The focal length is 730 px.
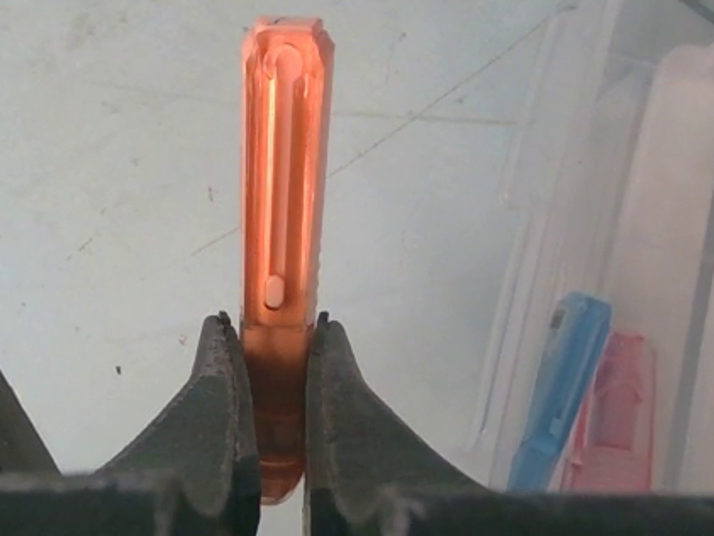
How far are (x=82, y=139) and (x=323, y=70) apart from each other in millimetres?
236

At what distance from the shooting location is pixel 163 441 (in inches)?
3.33

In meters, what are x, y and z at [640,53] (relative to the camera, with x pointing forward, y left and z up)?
(0.339, -0.127, 0.097)

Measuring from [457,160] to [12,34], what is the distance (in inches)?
8.06

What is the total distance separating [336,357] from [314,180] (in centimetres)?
3.0

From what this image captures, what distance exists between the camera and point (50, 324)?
11.76 inches

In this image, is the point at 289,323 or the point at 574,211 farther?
the point at 574,211

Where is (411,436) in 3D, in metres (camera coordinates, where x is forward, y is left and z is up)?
(0.090, -0.006, -0.020)

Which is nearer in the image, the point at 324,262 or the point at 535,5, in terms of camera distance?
the point at 324,262

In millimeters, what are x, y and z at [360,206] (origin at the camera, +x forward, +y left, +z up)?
(318, -1, 27)

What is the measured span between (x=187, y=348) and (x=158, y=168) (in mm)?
79

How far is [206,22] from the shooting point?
0.319m

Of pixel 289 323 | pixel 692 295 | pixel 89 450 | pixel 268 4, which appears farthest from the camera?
pixel 268 4

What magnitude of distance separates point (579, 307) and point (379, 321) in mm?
107

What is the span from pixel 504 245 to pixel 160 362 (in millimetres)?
155

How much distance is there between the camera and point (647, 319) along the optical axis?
9.65 inches

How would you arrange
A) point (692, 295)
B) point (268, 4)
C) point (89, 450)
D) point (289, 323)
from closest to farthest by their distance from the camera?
point (289, 323) < point (692, 295) < point (89, 450) < point (268, 4)

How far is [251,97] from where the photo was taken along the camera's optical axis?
10.5 cm

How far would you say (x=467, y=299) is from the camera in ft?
1.045

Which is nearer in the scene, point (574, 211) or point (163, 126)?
point (574, 211)

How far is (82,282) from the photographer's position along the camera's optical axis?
0.991 feet

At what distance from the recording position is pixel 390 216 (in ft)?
1.046

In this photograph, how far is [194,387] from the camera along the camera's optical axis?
0.331ft
